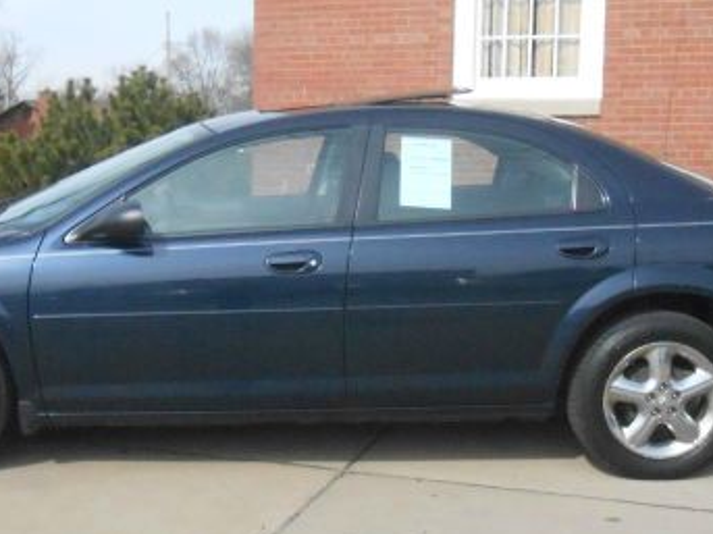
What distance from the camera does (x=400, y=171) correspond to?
5296 mm

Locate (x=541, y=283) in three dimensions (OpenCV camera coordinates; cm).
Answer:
(75, 7, 514)

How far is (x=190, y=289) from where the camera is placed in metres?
5.03

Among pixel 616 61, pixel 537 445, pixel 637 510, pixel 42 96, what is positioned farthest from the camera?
pixel 42 96

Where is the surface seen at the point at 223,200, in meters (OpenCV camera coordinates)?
(-0.57, -0.28, 5.25)

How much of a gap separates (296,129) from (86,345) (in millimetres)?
1301

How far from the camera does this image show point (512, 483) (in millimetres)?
5198

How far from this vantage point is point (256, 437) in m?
5.81

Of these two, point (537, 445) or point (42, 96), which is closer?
point (537, 445)

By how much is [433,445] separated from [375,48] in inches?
219

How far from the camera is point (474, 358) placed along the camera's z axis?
5.17 m

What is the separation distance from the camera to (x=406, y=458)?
553cm

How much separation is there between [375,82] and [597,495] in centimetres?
618

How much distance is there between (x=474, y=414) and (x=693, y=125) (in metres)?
5.46

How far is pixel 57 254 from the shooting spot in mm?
5043

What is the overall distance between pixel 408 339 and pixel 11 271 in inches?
65.4

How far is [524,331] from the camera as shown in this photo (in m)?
5.16

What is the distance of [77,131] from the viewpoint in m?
12.2

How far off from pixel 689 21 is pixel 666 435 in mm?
5514

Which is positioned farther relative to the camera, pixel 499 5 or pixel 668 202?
pixel 499 5

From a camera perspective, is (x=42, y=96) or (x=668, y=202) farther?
(x=42, y=96)

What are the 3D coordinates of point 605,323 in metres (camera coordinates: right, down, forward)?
(1.03, 0.23, 5.25)

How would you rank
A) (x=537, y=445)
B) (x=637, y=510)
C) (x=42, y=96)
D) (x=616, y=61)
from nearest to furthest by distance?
(x=637, y=510) → (x=537, y=445) → (x=616, y=61) → (x=42, y=96)
